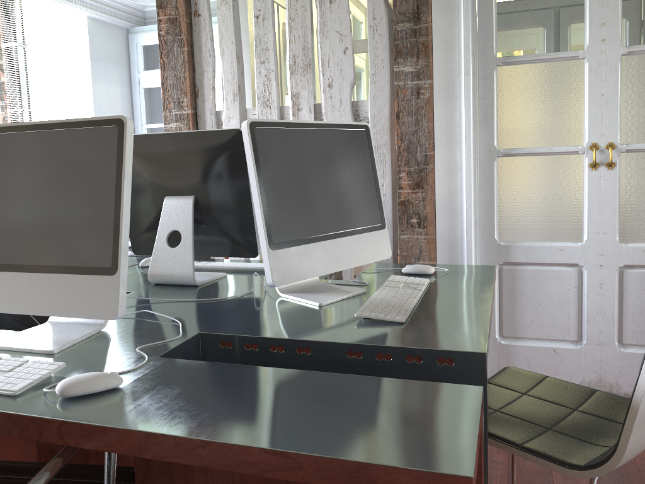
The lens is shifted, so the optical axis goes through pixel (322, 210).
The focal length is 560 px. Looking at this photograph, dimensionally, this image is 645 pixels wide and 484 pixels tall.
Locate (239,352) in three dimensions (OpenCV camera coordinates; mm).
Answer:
(-184, 314, 1236)

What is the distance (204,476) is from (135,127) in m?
6.37

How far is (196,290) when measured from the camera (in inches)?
66.0

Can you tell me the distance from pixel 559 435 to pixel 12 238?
1307 mm

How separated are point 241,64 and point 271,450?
8.11 ft

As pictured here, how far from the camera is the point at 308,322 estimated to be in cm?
131

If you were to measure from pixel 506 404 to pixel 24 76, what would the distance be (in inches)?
132

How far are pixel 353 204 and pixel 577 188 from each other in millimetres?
1375

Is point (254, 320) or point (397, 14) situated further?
point (397, 14)

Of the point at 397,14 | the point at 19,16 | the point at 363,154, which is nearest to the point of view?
the point at 363,154

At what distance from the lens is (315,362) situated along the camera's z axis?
3.87 ft

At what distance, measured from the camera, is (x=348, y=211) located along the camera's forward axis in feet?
5.18

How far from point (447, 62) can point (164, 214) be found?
1.49 m

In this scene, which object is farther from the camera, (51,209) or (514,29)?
(514,29)

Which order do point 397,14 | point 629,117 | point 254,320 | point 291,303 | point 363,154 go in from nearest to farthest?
point 254,320 → point 291,303 → point 363,154 → point 629,117 → point 397,14

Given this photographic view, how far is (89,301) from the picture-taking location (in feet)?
3.72

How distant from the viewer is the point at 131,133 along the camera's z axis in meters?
1.15

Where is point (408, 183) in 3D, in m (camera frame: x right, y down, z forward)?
(0.41, -0.13, 2.66)

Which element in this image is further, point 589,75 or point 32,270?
point 589,75

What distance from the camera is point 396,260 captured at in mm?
2774

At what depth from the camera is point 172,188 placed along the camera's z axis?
1.80 metres

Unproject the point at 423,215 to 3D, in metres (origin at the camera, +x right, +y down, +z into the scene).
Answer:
(0.48, 0.02, 2.65)

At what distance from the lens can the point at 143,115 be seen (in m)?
6.83
